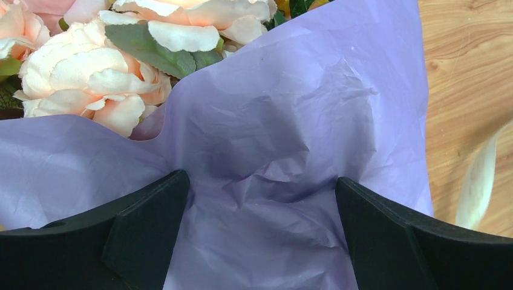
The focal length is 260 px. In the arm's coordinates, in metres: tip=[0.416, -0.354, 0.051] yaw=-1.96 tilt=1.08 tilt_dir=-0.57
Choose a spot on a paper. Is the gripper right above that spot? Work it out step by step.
Paper: at (300, 115)
Spot straight below the gripper: (259, 180)
Offset right in the picture: about 0.004 m
Offset up in the picture: about 0.027 m
Picture right, in the arm's axes = (cos(yaw), sin(yaw)) = (cos(-1.96), sin(-1.96)) = (-0.379, -0.925)
Picture up, in the arm's axes = (-sin(yaw), cos(yaw)) = (0.925, -0.379)
Move = offset right * picture right + offset up * picture up = 0.004 * (-0.379, -0.925) + 0.027 * (0.925, -0.379) = (0.023, -0.014) m
Goal = tip + move = (0.416, -0.354) + (0.023, -0.014) = (0.439, -0.368) m
Distance to move = sqrt(0.023^2 + (-0.014)^2) = 0.027 m
Lined up (within 0.02 m)? 0.027 >= 0.02, so no
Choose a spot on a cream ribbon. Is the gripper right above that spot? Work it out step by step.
Cream ribbon: at (478, 181)
Spot straight below the gripper: (259, 180)
Offset right in the picture: about 0.220 m
Offset up in the picture: about 0.006 m
Picture right, in the arm's axes = (cos(yaw), sin(yaw)) = (cos(-1.96), sin(-1.96)) = (-0.379, -0.925)
Picture up, in the arm's axes = (-sin(yaw), cos(yaw)) = (0.925, -0.379)
Move = offset right * picture right + offset up * picture up = 0.220 * (-0.379, -0.925) + 0.006 * (0.925, -0.379) = (-0.078, -0.206) m
Goal = tip + move = (0.416, -0.354) + (-0.078, -0.206) = (0.338, -0.560) m
Distance to move = sqrt((-0.078)^2 + (-0.206)^2) = 0.220 m
Lined up (within 0.02 m)? 0.220 >= 0.02, so no
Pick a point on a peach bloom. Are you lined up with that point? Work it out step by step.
Peach bloom: at (84, 80)
Spot straight below the gripper: (259, 180)
Offset right in the picture: about -0.083 m
Offset up in the picture: about 0.036 m
Picture right, in the arm's axes = (cos(yaw), sin(yaw)) = (cos(-1.96), sin(-1.96)) = (-0.379, -0.925)
Picture up, in the arm's axes = (-sin(yaw), cos(yaw)) = (0.925, -0.379)
Move = offset right * picture right + offset up * picture up = -0.083 * (-0.379, -0.925) + 0.036 * (0.925, -0.379) = (0.065, 0.063) m
Goal = tip + move = (0.416, -0.354) + (0.065, 0.063) = (0.481, -0.291) m
Distance to move = sqrt(0.065^2 + 0.063^2) = 0.091 m
Lined up (within 0.02 m)? 0.091 >= 0.02, so no
